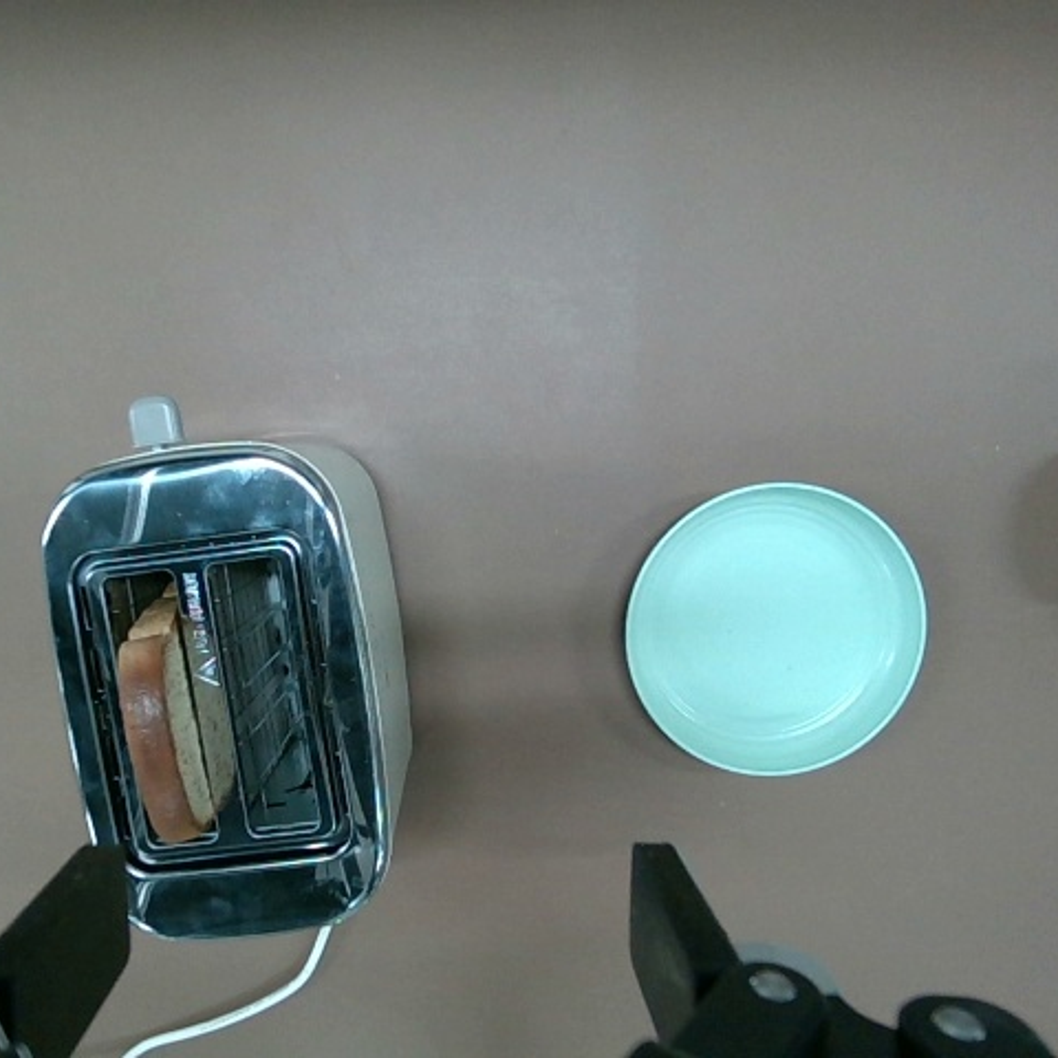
Say someone nudges the toaster straight away from the middle of the picture. Would it slide right or left?
Answer: Left.
Would shoving the blue plate at column 774, row 618 leftward bring it closer to the middle of the picture?
Answer: Yes.
If something struck the toaster on its right as seen in the photo, would the toaster move toward the middle or the edge of the frame?
Answer: The edge.
